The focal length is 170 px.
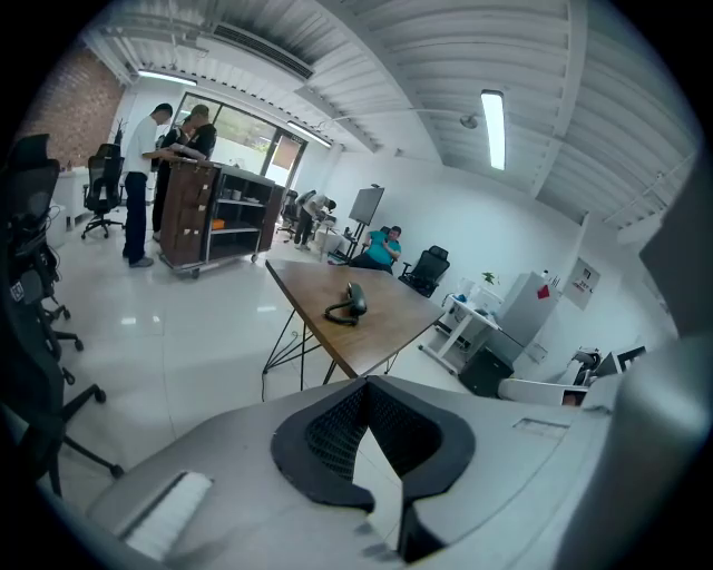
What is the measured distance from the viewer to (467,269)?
7.341ft

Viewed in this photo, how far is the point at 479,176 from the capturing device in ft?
6.64

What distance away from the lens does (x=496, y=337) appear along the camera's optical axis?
1.62 meters

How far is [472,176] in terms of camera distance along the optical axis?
208.6 cm

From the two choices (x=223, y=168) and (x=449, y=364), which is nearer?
(x=223, y=168)

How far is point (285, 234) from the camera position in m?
3.64

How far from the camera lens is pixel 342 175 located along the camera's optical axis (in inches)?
146.38

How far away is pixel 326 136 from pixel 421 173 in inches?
102.43

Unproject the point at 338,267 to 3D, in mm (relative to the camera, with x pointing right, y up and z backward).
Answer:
(-112, 102, -904)

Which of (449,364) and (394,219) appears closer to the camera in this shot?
(449,364)

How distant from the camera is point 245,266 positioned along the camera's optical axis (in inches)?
69.16

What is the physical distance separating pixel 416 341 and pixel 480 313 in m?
0.79

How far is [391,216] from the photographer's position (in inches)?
117.17

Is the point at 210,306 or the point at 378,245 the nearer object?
the point at 210,306

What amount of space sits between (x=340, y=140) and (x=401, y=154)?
5.381 feet

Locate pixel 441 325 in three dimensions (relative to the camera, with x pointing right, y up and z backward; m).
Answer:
(1.300, -0.615, -2.442)

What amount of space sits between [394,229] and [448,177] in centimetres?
133.7

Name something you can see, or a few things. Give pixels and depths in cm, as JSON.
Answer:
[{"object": "table", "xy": [373, 333], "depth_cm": 49.3}, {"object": "handset", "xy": [350, 303], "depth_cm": 51.3}]
